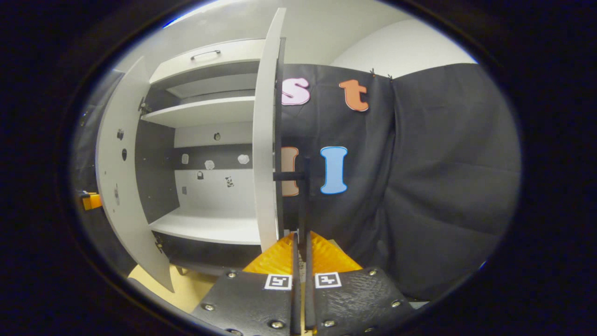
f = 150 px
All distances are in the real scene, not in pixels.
the spot at [304, 112] → the spot at [279, 256] length: 77.5 cm
depth to the spot at [333, 178]: 79.4 cm
the spot at [279, 256] distance from viewpoint: 9.4 cm
which farther the spot at [334, 145] vs the spot at [245, 150]: the spot at [334, 145]
3D dist the spot at [245, 150] to the spot at [333, 178]: 48.2 cm
the spot at [304, 112] observed depth: 73.7 cm
